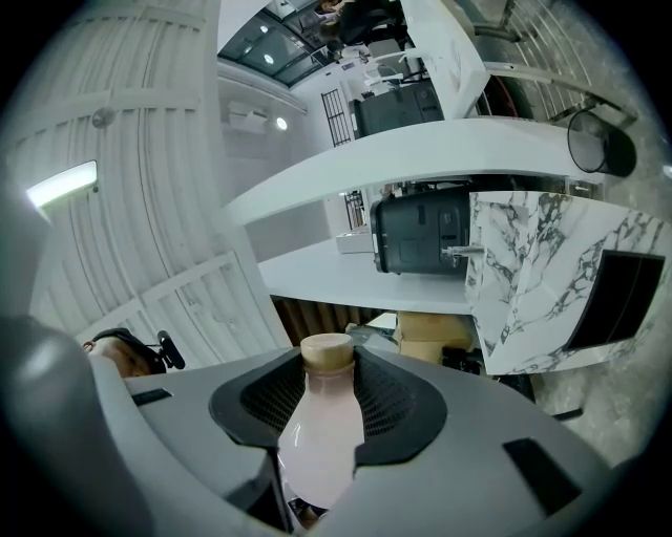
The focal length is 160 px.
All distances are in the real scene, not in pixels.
distance from the spot at pixel (394, 232) to the spot at pixel (296, 245):
3928 millimeters.
shallower of the spot at pixel (203, 266) and the spot at pixel (353, 186):
The spot at pixel (353, 186).
distance from camera to the spot at pixel (394, 232):
1007 millimeters.
camera depth of the spot at pixel (397, 304):
1111 millimeters.
the spot at pixel (307, 155) distance from the spot at pixel (397, 304):
6313 millimeters.
distant one of the spot at pixel (434, 292), the spot at pixel (296, 245):
The spot at pixel (296, 245).
